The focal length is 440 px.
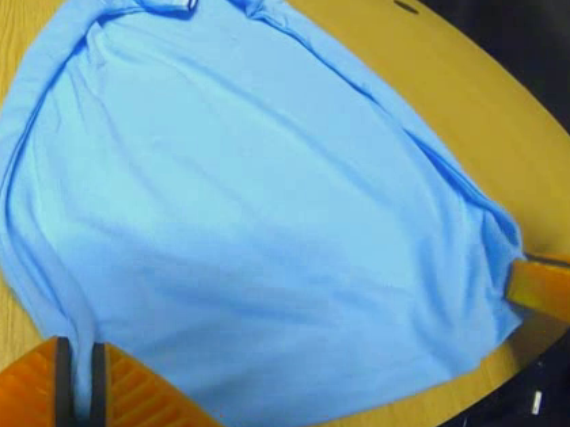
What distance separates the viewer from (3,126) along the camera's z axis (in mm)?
176

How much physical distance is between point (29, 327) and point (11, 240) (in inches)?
1.65

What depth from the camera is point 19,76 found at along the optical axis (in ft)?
0.660

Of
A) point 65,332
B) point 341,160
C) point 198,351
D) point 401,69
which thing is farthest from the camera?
point 401,69

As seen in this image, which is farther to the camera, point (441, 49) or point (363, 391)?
point (441, 49)

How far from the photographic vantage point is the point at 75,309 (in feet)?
0.462

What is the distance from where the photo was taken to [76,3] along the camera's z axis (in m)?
0.268

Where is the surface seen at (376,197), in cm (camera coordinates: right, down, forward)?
(5.6, -1.0, 25.7)

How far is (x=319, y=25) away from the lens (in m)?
0.448

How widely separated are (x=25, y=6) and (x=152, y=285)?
0.292m

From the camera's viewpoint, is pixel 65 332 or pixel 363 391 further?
pixel 363 391

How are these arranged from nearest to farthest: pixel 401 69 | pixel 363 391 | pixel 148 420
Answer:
pixel 148 420 → pixel 363 391 → pixel 401 69

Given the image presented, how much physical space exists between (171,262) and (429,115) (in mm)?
311

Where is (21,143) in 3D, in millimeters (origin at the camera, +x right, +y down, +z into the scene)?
(-124, -38, 176)

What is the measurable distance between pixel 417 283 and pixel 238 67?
0.663 ft

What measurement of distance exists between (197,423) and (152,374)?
1.10 inches

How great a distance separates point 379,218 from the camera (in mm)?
247

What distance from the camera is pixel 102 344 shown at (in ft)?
0.419

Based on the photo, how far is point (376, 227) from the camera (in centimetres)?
24.2

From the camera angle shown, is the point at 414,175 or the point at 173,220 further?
the point at 414,175

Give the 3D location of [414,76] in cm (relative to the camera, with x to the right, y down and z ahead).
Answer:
(15.6, -15.8, 45.0)

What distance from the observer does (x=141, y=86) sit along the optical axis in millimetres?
240

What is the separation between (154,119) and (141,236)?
3.41 inches
